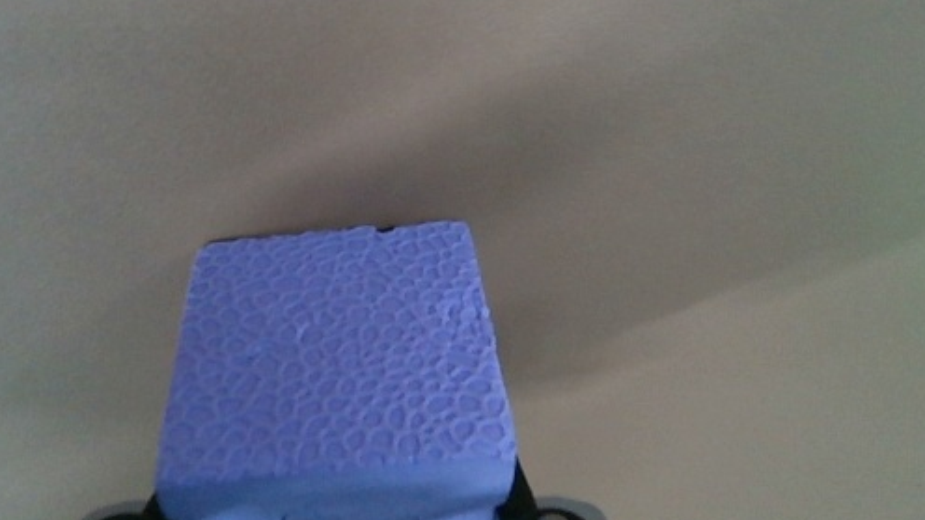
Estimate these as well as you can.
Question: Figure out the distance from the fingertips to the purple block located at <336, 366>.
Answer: ~4.5 centimetres

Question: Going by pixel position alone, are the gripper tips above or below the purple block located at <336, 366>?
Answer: below

